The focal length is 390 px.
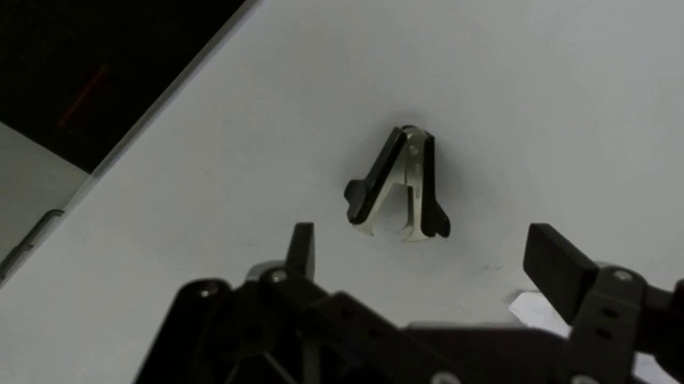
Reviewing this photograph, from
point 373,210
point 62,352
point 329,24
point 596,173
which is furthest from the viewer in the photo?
point 62,352

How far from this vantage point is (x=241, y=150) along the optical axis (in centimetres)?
18.8

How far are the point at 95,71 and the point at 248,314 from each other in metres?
1.060

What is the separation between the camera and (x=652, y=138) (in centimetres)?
20.0

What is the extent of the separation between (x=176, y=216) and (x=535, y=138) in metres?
0.190

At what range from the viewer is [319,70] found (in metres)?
0.167

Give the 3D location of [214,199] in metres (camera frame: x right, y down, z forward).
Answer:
(-0.068, 0.003, 0.205)

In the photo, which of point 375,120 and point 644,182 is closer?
point 375,120

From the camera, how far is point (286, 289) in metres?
0.108

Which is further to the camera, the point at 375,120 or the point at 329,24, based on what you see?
the point at 375,120

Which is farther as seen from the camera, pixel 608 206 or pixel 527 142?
pixel 608 206

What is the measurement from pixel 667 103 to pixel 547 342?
6.48 inches

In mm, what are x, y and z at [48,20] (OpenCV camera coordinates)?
(-654, -386, 870)

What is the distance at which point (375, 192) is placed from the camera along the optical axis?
176mm

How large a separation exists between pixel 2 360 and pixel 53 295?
3.73 inches

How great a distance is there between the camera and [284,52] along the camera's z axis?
16.2 centimetres

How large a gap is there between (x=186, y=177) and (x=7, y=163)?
3.336 ft

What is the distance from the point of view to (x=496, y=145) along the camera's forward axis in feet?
0.643

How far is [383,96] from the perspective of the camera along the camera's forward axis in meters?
0.176

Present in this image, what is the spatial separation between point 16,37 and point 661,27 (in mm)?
1164

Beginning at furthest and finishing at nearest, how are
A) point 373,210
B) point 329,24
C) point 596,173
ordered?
point 596,173
point 373,210
point 329,24

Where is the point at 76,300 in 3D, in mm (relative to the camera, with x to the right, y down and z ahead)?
(-167, 67, 246)

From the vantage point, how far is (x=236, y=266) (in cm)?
23.6
